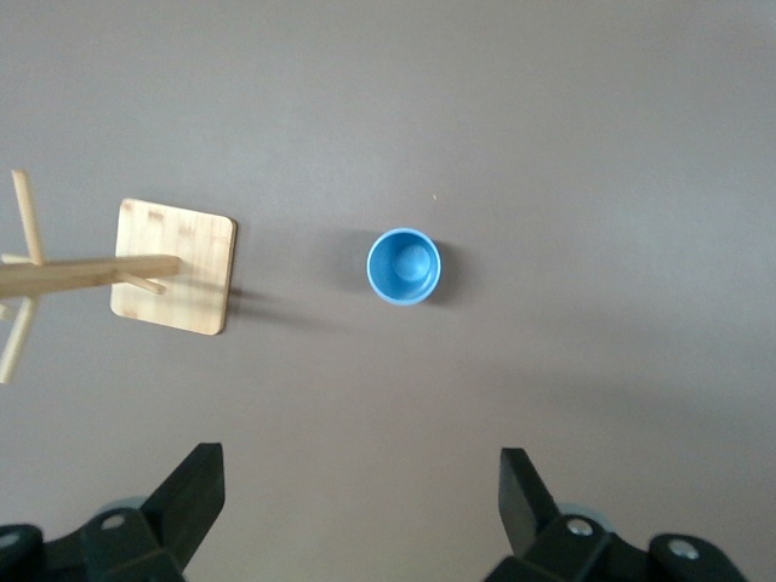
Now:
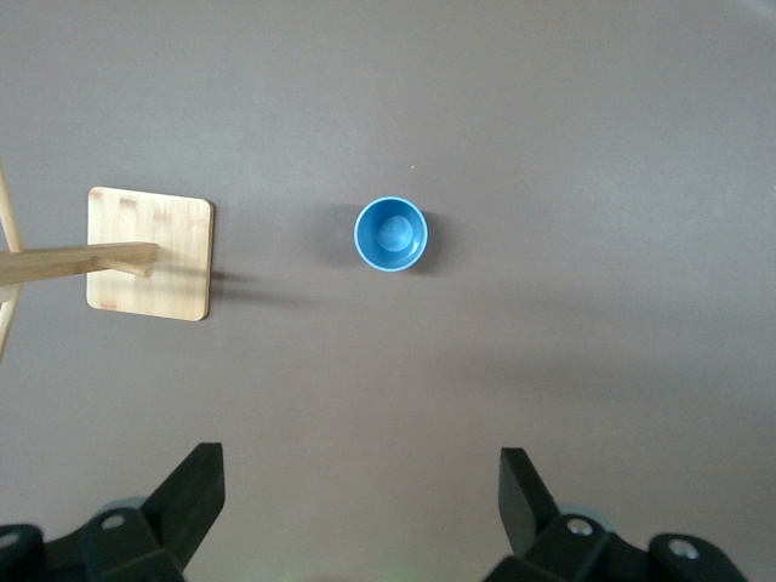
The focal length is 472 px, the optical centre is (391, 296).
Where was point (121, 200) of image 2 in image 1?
[150, 213]
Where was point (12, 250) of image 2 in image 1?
[34, 262]
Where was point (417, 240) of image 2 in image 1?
[432, 273]
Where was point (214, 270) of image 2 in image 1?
[232, 287]
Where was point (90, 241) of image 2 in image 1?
[117, 252]
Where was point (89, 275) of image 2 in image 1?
[113, 285]
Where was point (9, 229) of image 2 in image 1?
[31, 242]
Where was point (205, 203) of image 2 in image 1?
[228, 220]
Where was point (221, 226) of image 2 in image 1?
[242, 244]
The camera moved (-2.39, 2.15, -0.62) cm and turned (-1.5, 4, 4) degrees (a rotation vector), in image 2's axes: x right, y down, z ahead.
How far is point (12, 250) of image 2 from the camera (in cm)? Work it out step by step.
Same point in image 1: (34, 262)
Lens distortion: small
Corrected for the turn = (34, 262) rotated by (1.5, -4, -4) degrees = (-23, 275)
Disparity in x = -23 - 12 = -35 px
Pixels from centre = -23 - 391 = -414 px
Depth = (focal length * move right - pixels from centre * move ahead) / disparity = (472 * (-2.39) - (-414) * (-0.62)) / (-35) = (-1128.08 - 256.68) / (-35) = -1384.76 / (-35) = 39.6 cm
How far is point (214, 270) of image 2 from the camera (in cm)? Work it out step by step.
Same point in image 1: (232, 287)
Lens distortion: small
Corrected for the turn = (232, 287) rotated by (1.5, -4, -4) degrees = (194, 287)
Disparity in x = 194 - 214 = -20 px
Pixels from centre = 194 - 391 = -197 px
Depth = (focal length * move right - pixels from centre * move ahead) / disparity = (472 * (-2.39) - (-197) * (-0.62)) / (-20) = (-1128.08 - 122.14) / (-20) = -1250.22 / (-20) = 62.5 cm
